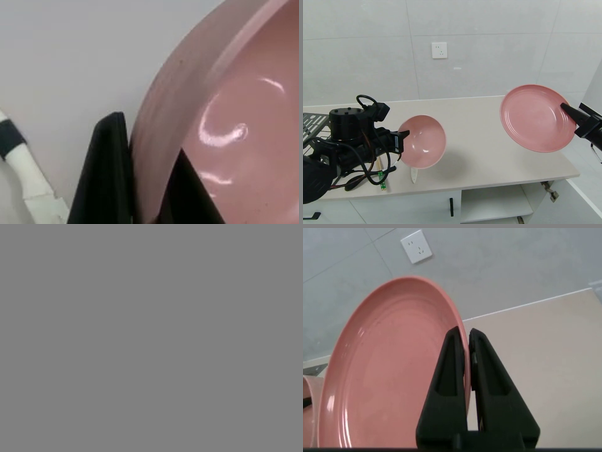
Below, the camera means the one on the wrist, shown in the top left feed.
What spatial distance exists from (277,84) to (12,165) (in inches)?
8.36

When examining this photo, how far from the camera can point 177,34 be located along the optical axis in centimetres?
42.9

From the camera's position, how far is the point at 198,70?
0.084 m

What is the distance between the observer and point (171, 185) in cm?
9.2

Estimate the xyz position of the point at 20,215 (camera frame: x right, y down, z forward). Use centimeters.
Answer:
(-10.0, 7.9, 27.8)

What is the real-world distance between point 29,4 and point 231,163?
321mm

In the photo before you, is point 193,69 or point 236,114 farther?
point 236,114

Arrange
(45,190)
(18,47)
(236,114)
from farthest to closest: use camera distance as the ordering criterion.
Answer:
(18,47)
(45,190)
(236,114)

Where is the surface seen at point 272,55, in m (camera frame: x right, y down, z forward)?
(0.044, -0.020, 0.147)

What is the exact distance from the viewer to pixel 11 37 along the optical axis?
369 mm

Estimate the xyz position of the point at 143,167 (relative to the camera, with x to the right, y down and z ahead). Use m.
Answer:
(-0.002, 0.013, 0.089)

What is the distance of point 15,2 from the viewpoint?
39.5cm

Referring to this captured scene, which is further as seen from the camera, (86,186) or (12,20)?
(12,20)

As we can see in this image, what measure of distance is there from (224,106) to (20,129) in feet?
0.718

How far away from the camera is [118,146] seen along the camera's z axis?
0.328 ft

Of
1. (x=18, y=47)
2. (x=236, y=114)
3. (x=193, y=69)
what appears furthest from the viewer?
(x=18, y=47)

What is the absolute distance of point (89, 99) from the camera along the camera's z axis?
13.90 inches

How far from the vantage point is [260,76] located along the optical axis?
0.496ft

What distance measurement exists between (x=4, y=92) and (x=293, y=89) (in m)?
0.258

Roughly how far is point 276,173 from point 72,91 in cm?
23.3

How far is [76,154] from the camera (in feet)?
1.044
